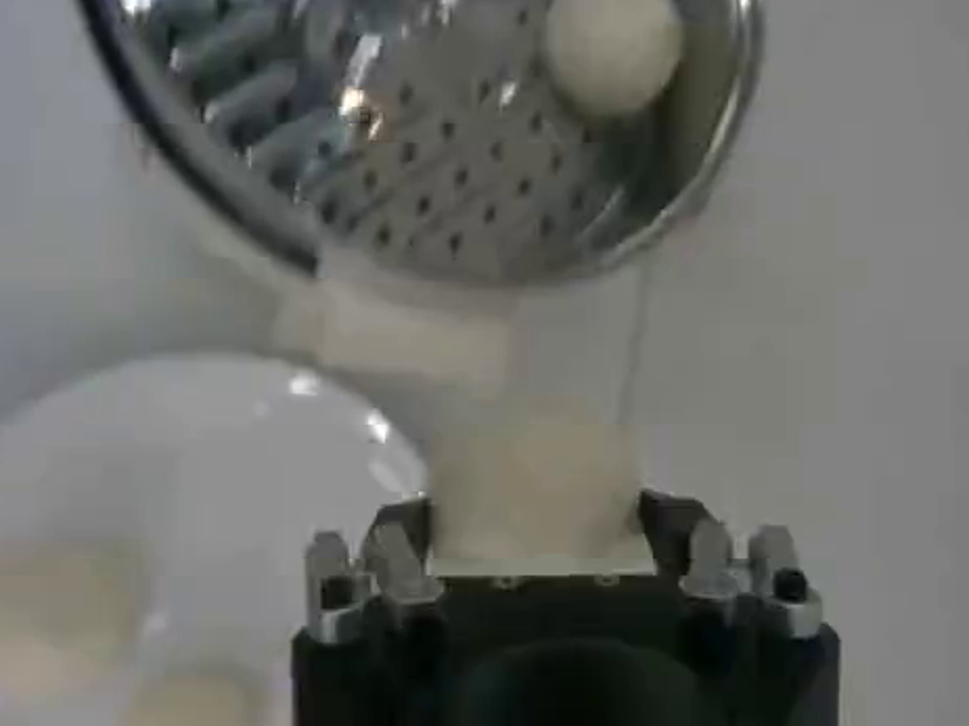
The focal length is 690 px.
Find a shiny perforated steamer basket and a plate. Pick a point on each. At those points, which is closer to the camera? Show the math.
Shiny perforated steamer basket: pixel (331, 80), depth: about 30.2 cm
Plate: pixel (193, 457), depth: about 40.0 cm
Compare the depths: 30.2 < 40.0
Answer: shiny perforated steamer basket
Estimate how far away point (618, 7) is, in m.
0.324
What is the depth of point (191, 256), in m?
0.409
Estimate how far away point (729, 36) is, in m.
0.327
